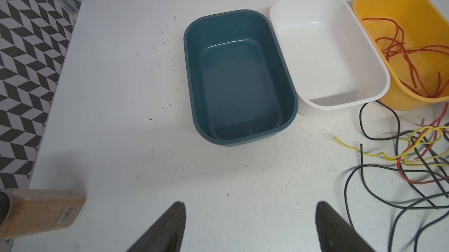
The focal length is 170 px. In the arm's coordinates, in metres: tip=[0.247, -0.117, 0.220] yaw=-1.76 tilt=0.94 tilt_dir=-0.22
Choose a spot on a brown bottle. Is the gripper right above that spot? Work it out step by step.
Brown bottle: at (39, 213)
Spot straight below the gripper: (236, 206)
Error right in the picture ≈ -0.247 m
Error up in the picture ≈ -0.003 m
Picture right, in the arm's axes = (cos(yaw), sin(yaw)) = (cos(-1.76), sin(-1.76)) = (-0.188, -0.982)
Picture up, in the arm's axes = (-sin(yaw), cos(yaw)) = (0.982, -0.188)
Move = error right · picture right + error up · picture up = -0.247 · (-0.188, -0.982) + (-0.003) · (0.982, -0.188) = (0.043, 0.243) m
New position = tip + move = (0.247, -0.117) + (0.043, 0.243) = (0.290, 0.126) m
Length of the move = √(0.043² + 0.243²) = 0.247 m
Lined up (within 0.02 m)? 0.247 ≥ 0.02, so no
